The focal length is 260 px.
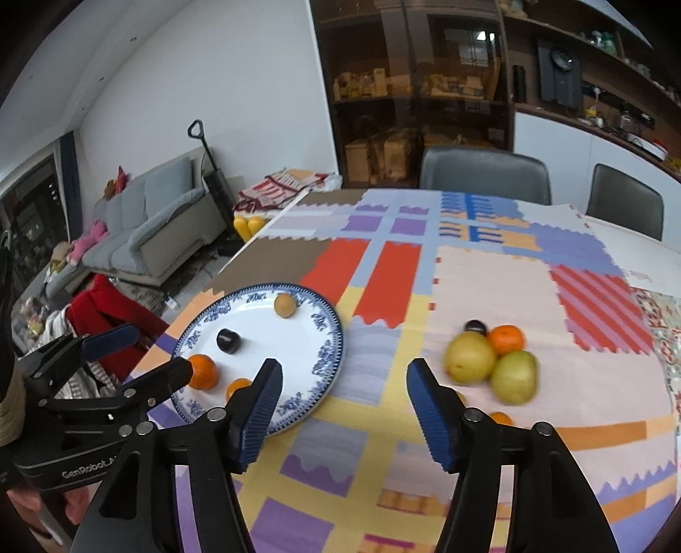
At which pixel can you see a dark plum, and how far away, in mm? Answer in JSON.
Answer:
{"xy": [228, 340], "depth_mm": 273}

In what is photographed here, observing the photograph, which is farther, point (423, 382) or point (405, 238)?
point (405, 238)

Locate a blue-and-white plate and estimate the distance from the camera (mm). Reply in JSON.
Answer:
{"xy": [328, 336], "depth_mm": 278}

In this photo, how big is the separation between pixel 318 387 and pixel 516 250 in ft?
1.233

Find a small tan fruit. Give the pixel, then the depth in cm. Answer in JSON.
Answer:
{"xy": [284, 304], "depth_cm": 30.6}

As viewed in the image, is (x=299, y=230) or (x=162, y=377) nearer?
(x=162, y=377)

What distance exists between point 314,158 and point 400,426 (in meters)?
1.670

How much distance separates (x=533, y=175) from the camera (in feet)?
1.659

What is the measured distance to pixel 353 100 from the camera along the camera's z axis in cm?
100.6

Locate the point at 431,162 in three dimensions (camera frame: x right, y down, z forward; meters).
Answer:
(0.224, -0.337, 0.592)

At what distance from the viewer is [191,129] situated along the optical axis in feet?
4.247

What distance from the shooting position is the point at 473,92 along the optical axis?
2.673 ft

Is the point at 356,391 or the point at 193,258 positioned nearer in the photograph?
the point at 356,391

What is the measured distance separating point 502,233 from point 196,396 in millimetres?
531

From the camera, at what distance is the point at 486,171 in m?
0.551

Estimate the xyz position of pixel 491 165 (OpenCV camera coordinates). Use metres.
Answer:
(0.378, -0.330, 0.542)

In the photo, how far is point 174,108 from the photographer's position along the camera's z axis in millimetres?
1432

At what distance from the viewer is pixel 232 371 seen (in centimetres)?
26.4

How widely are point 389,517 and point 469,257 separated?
1.155 feet

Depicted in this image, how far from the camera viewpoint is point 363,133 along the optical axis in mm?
1191

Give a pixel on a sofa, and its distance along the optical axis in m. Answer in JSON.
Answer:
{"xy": [158, 221], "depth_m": 1.389}
